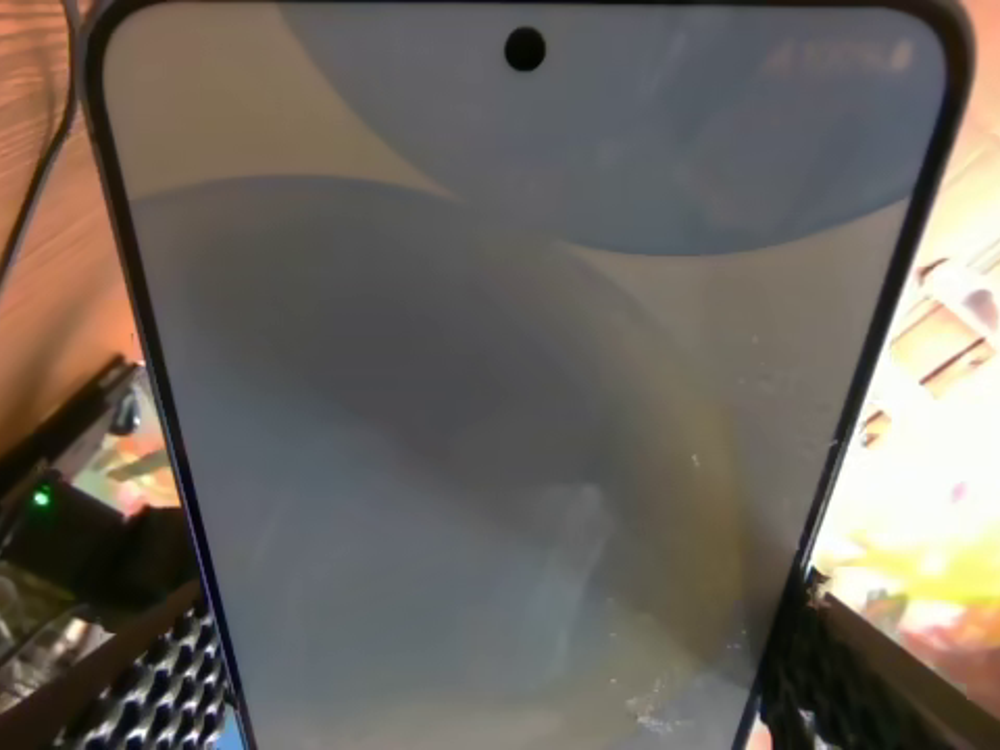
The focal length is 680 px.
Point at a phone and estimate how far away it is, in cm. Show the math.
Position in the image: (519, 228)
Edge pixels: (153, 375), (869, 375)
Size in pixels = 869 − 153 = 716 px
Actual size ≈ 7.7 cm
Depth = focal length × actual size / size in pixels = 680 × 7.7 / 716 = 7.3 cm
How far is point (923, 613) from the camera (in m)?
1.157
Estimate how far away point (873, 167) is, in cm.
6.3
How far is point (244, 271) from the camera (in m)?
0.069
